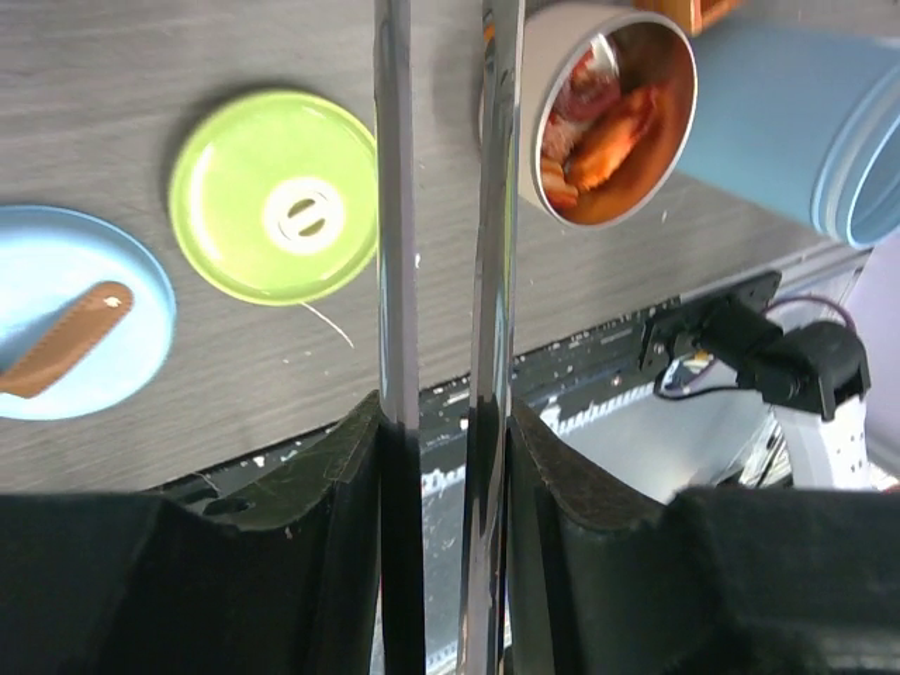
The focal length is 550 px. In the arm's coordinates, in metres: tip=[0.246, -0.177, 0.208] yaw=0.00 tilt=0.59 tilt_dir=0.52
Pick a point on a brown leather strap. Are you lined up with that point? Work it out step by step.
Brown leather strap: pixel (104, 305)
Where the gripper would land: (264, 193)
Error right in the picture ≈ -0.084 m
Error up in the picture ≈ -0.035 m
Picture right, in the arm's axes = (cos(yaw), sin(yaw)) = (cos(0.00), sin(0.00)) = (1.000, 0.000)
Picture up, in the arm's axes = (-sin(yaw), cos(yaw)) = (0.000, 1.000)
Move = error right * picture right + error up * picture up = -0.084 * (1.000, 0.000) + (-0.035) * (0.000, 1.000) = (-0.084, -0.035) m
Goal = tip + move = (0.246, -0.177) + (-0.084, -0.035) = (0.162, -0.212) m
Distance to move = sqrt((-0.084)^2 + (-0.035)^2) = 0.091 m
Lined up (within 0.02 m)? 0.091 >= 0.02, so no
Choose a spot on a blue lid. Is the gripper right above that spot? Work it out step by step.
Blue lid: pixel (58, 252)
Where the gripper would land: (264, 193)
Error right in the picture ≈ -0.094 m
Error up in the picture ≈ -0.008 m
Picture right, in the arm's axes = (cos(yaw), sin(yaw)) = (cos(0.00), sin(0.00)) = (1.000, 0.000)
Picture up, in the arm's axes = (-sin(yaw), cos(yaw)) = (0.000, 1.000)
Move = error right * picture right + error up * picture up = -0.094 * (1.000, 0.000) + (-0.008) * (0.000, 1.000) = (-0.094, -0.008) m
Goal = tip + move = (0.246, -0.177) + (-0.094, -0.008) = (0.152, -0.185) m
Distance to move = sqrt((-0.094)^2 + (-0.008)^2) = 0.094 m
Lined up (within 0.02 m)? 0.094 >= 0.02, so no
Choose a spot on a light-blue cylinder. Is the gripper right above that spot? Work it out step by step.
Light-blue cylinder: pixel (795, 134)
Where the gripper would land: (264, 193)
Error right in the picture ≈ 0.270 m
Error up in the picture ≈ 0.022 m
Picture right, in the arm's axes = (cos(yaw), sin(yaw)) = (cos(0.00), sin(0.00)) = (1.000, 0.000)
Picture up, in the arm's axes = (-sin(yaw), cos(yaw)) = (0.000, 1.000)
Move = error right * picture right + error up * picture up = 0.270 * (1.000, 0.000) + 0.022 * (0.000, 1.000) = (0.270, 0.022) m
Goal = tip + move = (0.246, -0.177) + (0.270, 0.022) = (0.516, -0.155) m
Distance to move = sqrt(0.270^2 + 0.022^2) = 0.271 m
Lined up (within 0.02 m)? 0.271 >= 0.02, so no
